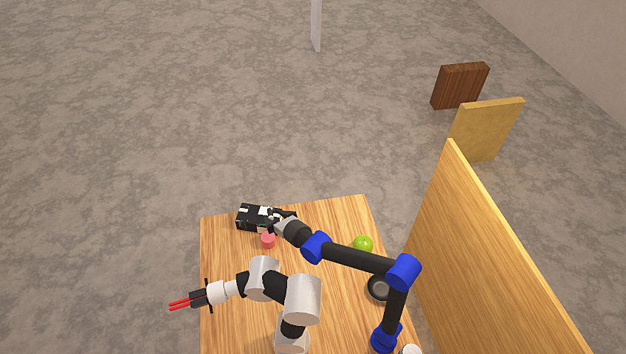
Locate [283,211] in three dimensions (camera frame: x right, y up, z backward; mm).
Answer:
(-96, -110, -1191)

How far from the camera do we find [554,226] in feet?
7.850

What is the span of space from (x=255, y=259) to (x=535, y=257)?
1.918 m

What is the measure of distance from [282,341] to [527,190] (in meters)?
2.215

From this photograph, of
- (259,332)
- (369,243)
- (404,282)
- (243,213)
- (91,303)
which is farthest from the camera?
(91,303)

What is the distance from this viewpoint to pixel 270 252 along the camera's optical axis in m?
1.448

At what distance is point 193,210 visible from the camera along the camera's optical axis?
2415 mm

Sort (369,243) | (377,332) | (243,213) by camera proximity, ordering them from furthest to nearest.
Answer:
(243,213) > (369,243) > (377,332)

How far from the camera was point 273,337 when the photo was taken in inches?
47.39

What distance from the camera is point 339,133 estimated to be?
9.637 ft

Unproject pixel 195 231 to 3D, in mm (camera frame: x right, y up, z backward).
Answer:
(-734, -338, -2311)

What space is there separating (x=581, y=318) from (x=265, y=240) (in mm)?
1801

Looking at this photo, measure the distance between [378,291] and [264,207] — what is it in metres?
0.550

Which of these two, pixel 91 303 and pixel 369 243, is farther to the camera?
pixel 91 303

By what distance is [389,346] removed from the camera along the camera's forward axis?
44.60 inches

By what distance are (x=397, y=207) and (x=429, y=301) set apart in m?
0.712

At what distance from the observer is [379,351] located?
3.914ft

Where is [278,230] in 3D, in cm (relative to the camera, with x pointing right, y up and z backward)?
(-10.1, -15.7, -108.9)

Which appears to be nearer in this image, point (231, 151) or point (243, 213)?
point (243, 213)

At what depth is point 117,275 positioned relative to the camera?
2.105 meters

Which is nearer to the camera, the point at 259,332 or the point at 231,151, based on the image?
the point at 259,332

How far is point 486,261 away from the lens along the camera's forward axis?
4.444 ft

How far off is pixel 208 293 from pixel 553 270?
2064 mm
